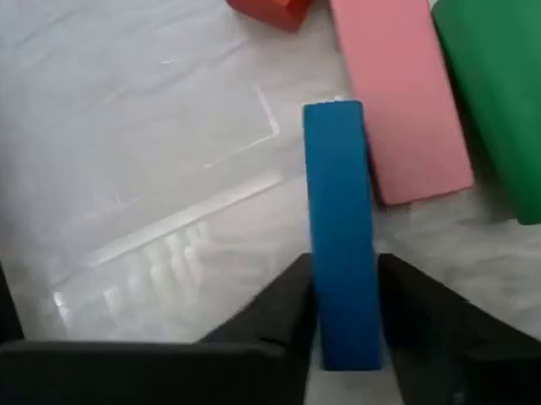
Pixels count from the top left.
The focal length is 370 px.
The blue block near x=339, y=192 is approximately 0.013 m in width.
A ruler laid along the blue block near x=339, y=192 would read about 0.058 m.
The direct distance between the pink block near x=387, y=38 and the blue block near x=339, y=192 works out to 0.048 m.
By my estimate, the blue block near x=339, y=192 is 0.081 m from the camera.
